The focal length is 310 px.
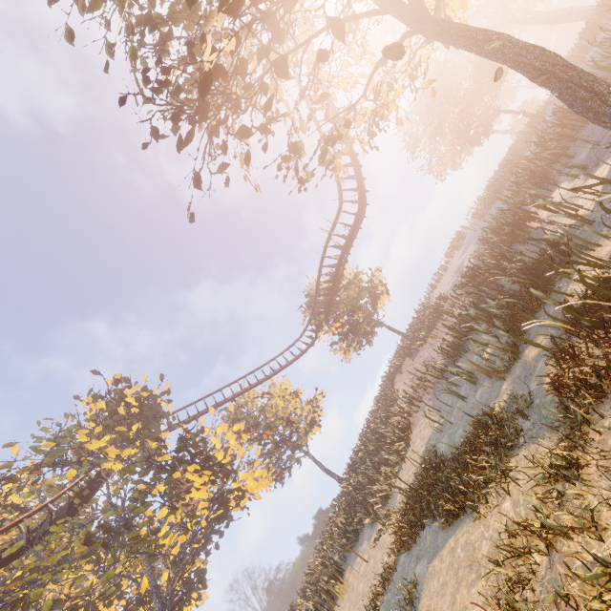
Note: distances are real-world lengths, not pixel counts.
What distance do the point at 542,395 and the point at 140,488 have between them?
56.6ft

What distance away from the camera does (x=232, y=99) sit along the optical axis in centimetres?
657

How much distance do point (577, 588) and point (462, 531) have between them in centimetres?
377

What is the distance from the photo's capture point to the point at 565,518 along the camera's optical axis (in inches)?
142

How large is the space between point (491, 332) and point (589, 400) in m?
6.61

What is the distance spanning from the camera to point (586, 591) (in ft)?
9.53

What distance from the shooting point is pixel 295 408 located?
108 feet

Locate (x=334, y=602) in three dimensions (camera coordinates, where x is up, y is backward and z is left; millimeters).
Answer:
(-13210, -13570, -1293)

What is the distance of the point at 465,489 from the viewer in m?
6.54

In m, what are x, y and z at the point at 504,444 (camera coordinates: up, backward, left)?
(-2.80, -6.15, -4.01)

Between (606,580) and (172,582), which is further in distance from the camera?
(172,582)

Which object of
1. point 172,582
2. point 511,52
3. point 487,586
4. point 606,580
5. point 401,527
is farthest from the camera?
point 172,582

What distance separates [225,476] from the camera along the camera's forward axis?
17.6 meters

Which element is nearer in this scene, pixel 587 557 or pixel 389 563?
pixel 587 557

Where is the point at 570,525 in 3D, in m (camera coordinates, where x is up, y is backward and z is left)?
(-2.71, -3.76, -3.26)

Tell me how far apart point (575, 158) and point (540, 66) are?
7710mm

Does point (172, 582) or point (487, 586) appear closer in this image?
point (487, 586)

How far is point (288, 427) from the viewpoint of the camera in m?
27.9

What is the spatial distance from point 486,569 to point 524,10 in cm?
5944

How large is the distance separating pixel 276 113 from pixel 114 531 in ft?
63.7

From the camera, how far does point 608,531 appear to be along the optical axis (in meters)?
3.23

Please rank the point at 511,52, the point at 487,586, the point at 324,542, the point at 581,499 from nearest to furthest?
the point at 581,499 < the point at 487,586 < the point at 511,52 < the point at 324,542

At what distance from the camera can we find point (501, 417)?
681 centimetres
